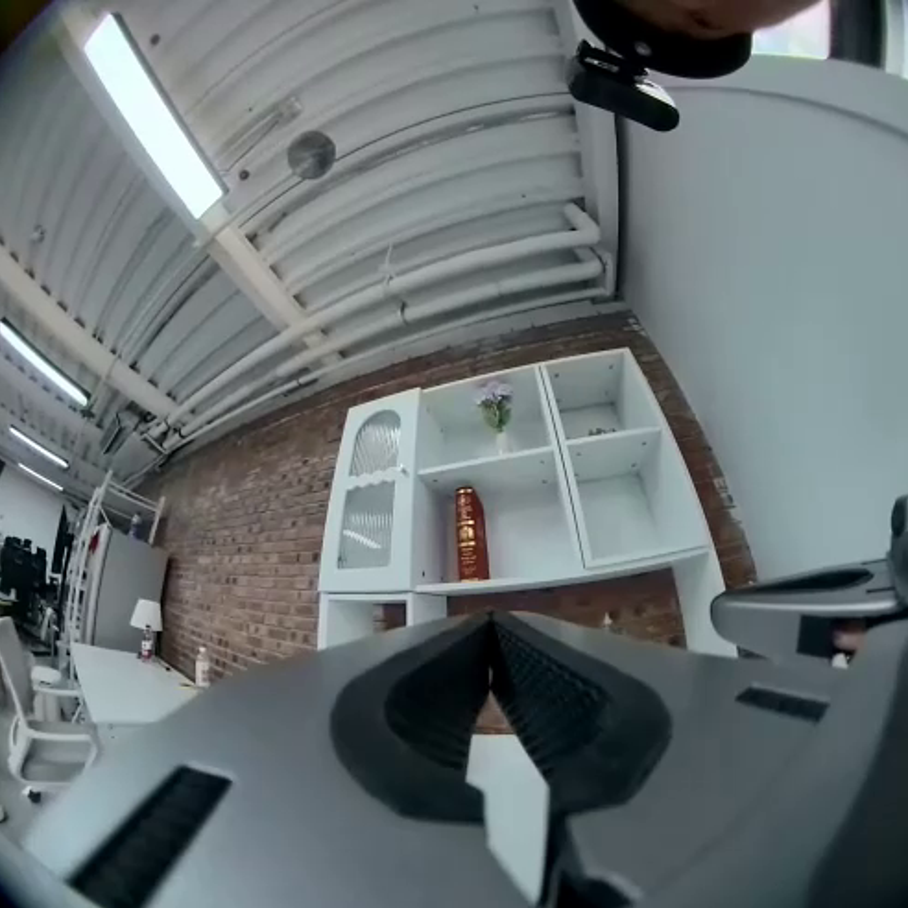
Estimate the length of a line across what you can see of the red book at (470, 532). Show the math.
Actual size ~ 25.5 cm
Edges: (469, 487), (473, 579)
Apparent size = sqrt((473 - 469)**2 + (579 - 487)**2) = 92 px
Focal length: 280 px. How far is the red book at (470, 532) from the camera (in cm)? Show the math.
Distance from the camera = focal length * actual size / apparent size = 280 * 25.5 / 92 = 77.6 cm
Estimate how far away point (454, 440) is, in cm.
105.2
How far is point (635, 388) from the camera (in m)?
0.749
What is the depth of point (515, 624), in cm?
9.2
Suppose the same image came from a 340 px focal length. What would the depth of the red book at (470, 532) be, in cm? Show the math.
Distance from the camera = focal length * actual size / apparent size = 340 * 25.5 / 92 = 94.2 cm
